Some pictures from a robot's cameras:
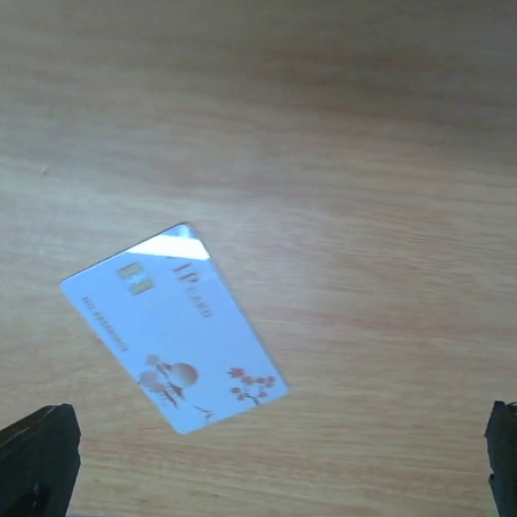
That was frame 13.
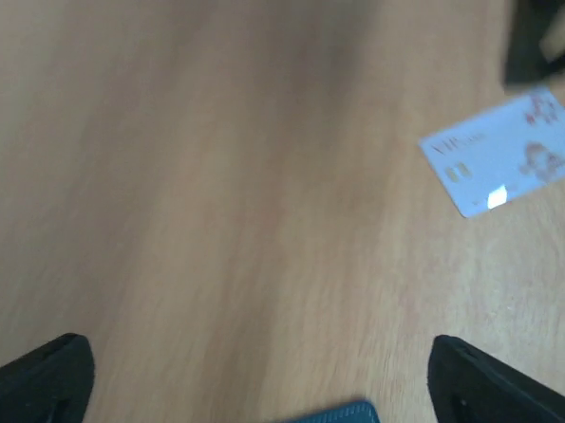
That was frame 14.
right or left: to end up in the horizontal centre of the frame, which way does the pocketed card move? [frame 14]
Left.
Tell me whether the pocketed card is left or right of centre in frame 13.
Left.
